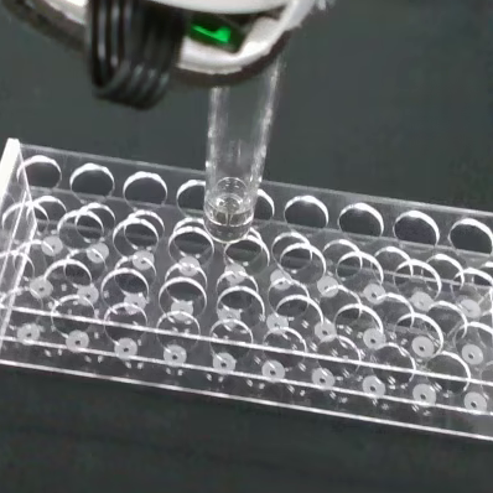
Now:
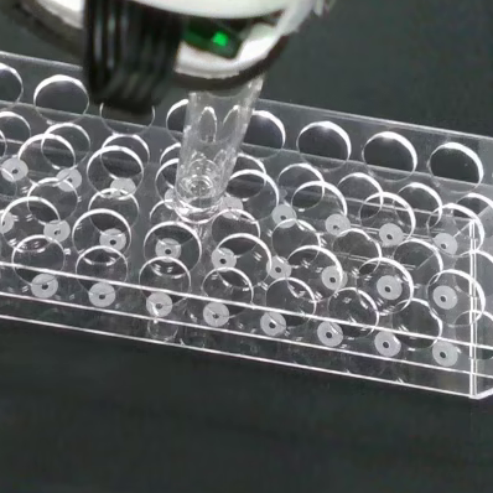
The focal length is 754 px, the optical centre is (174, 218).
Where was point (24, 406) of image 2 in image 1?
[113, 451]
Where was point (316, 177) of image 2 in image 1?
[355, 250]
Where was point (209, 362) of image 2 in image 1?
[270, 413]
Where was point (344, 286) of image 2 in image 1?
[385, 342]
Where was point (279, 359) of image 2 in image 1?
[330, 410]
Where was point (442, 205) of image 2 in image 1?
[463, 270]
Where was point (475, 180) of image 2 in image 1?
[489, 251]
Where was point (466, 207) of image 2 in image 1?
[484, 272]
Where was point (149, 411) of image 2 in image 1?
[220, 455]
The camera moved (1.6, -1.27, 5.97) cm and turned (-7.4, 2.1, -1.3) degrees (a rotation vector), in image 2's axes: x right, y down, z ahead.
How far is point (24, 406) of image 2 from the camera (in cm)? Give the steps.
Same point in image 1: (113, 451)
Lens distortion: small
With the camera's turn undone = (113, 451) rotated by (7.4, -2.1, 1.3) degrees = (83, 347)
Shift in x = 83 - 24 = 59 px
Pixels from centre = 83 - 174 = -91 px
Depth = (focal length · move right - pixels from centre · move ahead) / shift = (754 · 1.6 - (-91) · 5.97) / 59 = (1206.4 - (-543.27)) / 59 = 1749.67 / 59 = 29.7 cm
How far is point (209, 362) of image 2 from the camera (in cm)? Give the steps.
Same point in image 1: (270, 413)
Lens distortion: small
With the camera's turn undone = (270, 413) rotated by (7.4, -2.1, 1.3) degrees = (237, 313)
Shift in y = 313 - 362 = -49 px
Pixels from centre = 313 - 218 = 95 px
Depth = (focal length · move down - pixels from centre · move ahead) / shift = (754 · (-1.27) - 95 · 5.97) / (-49) = (-957.58 - 567.15) / (-49) = -1524.73 / (-49) = 31.1 cm
